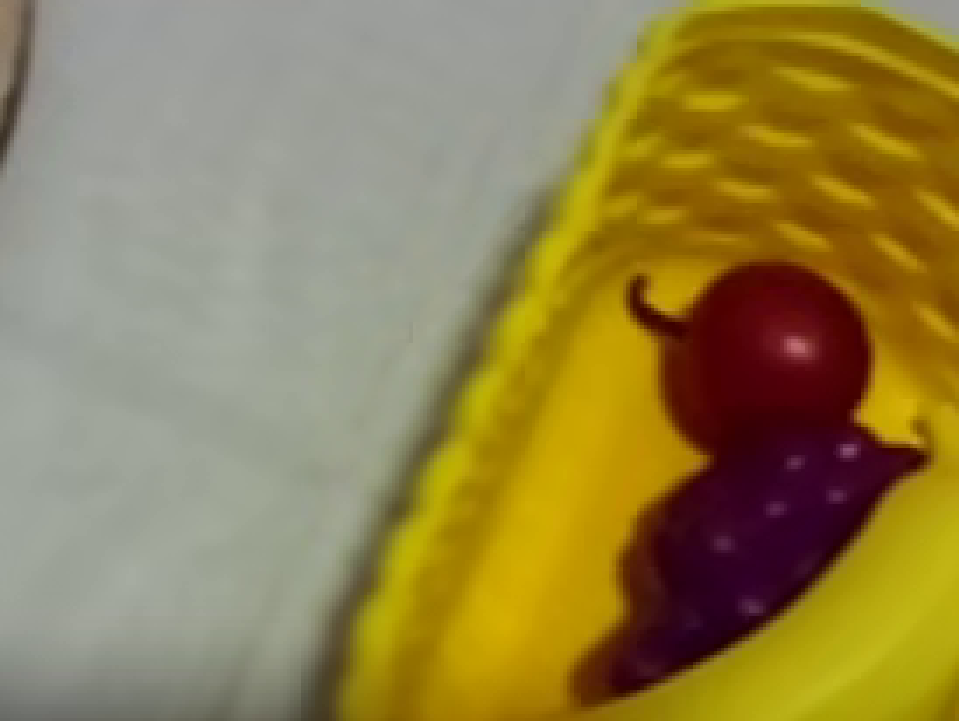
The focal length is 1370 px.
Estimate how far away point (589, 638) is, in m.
0.315
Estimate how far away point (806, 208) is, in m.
0.325
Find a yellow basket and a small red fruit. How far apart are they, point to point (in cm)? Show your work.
Yellow basket: pixel (813, 138), depth ≈ 30.1 cm
Small red fruit: pixel (771, 348), depth ≈ 30.9 cm
Offset across the image ≈ 5.0 cm
Depth offset = 30.9 - 30.1 = 0.8 cm
Straight-line distance = √(offset across the image² + depth offset²) = √(5.0² + 0.8²) = 5.1 cm
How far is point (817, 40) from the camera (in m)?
0.266
